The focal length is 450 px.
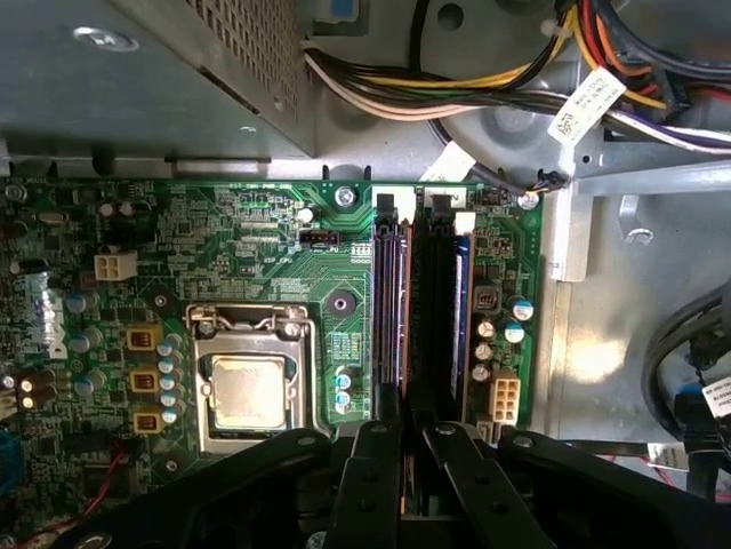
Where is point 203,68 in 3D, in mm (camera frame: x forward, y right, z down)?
(64, -23, -30)

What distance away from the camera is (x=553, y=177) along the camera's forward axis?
175 mm

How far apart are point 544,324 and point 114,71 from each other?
18.3cm

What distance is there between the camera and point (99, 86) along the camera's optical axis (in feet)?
0.232

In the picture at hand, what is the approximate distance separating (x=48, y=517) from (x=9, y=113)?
0.194 meters

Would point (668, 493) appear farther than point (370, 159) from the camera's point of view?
No

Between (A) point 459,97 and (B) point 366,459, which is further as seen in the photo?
(A) point 459,97

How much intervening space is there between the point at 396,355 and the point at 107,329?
0.402 ft

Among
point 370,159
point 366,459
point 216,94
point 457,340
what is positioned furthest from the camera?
point 370,159

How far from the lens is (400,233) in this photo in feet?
0.535

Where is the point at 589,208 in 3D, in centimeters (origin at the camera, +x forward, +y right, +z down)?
(18.2, 9.1, -2.9)

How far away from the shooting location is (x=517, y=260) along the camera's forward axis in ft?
0.597

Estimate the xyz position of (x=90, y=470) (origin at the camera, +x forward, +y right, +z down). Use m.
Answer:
(0.200, -0.123, 0.086)

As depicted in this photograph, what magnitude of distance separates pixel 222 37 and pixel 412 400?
11.5 cm

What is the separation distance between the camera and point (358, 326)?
0.187 metres

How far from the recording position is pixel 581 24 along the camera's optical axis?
0.136 metres

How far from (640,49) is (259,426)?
0.180 metres

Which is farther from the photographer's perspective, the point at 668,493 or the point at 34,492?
the point at 34,492

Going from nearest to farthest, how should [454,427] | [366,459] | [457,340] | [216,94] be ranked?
1. [216,94]
2. [366,459]
3. [454,427]
4. [457,340]

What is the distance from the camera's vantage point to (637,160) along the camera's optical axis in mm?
179

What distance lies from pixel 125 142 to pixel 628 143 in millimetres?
185

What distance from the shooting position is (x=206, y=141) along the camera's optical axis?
0.136 meters

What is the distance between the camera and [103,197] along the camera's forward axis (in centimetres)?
17.9
